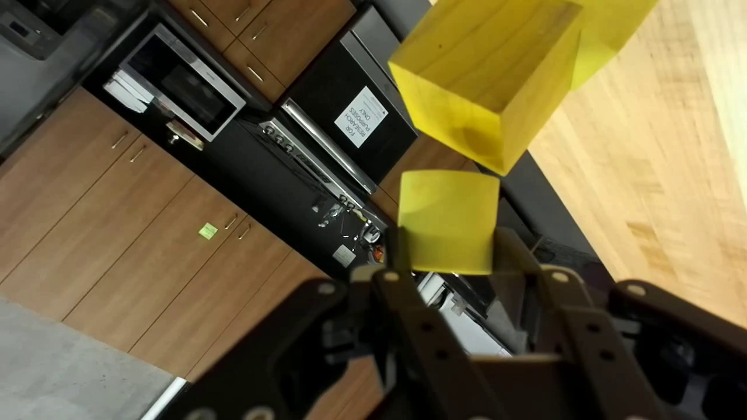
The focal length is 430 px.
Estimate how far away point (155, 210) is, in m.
2.409
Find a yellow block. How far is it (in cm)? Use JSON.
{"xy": [447, 219], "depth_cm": 15.4}
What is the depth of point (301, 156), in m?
2.372
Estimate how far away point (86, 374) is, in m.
2.563
